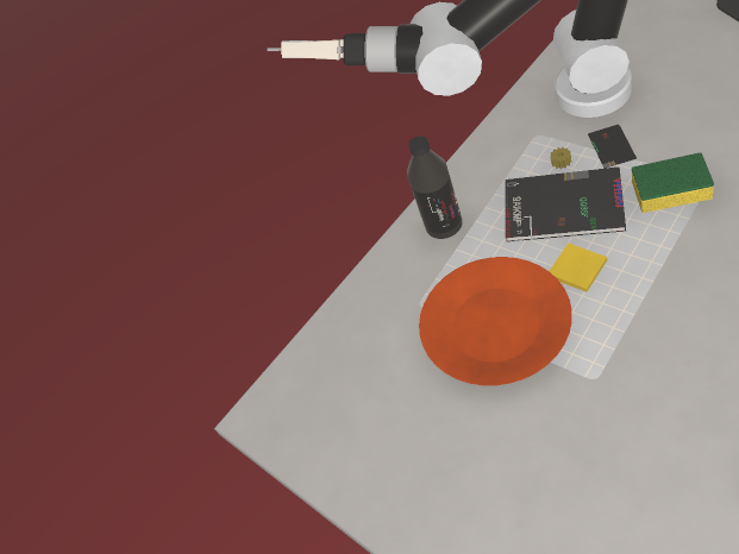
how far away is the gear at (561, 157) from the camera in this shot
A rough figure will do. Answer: 5 feet
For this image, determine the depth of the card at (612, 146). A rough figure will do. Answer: 5 feet
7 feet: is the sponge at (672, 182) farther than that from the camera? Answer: No
